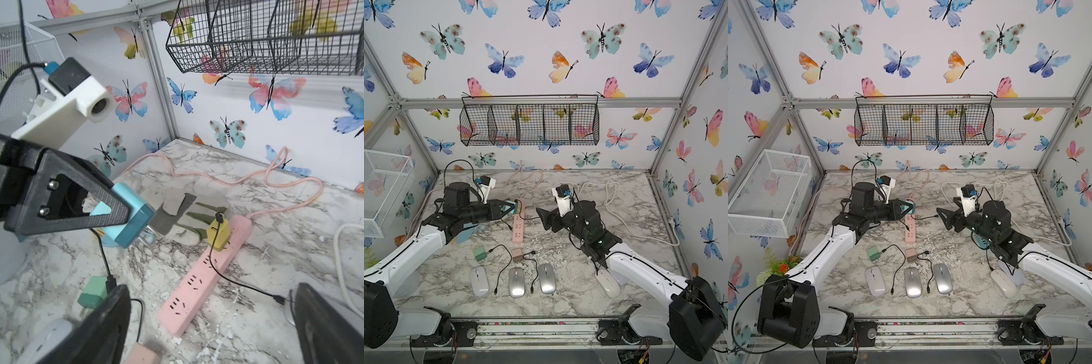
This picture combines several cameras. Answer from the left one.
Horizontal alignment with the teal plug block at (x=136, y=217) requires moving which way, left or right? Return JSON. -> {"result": "left"}
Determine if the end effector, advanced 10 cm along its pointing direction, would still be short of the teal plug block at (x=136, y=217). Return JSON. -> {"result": false}
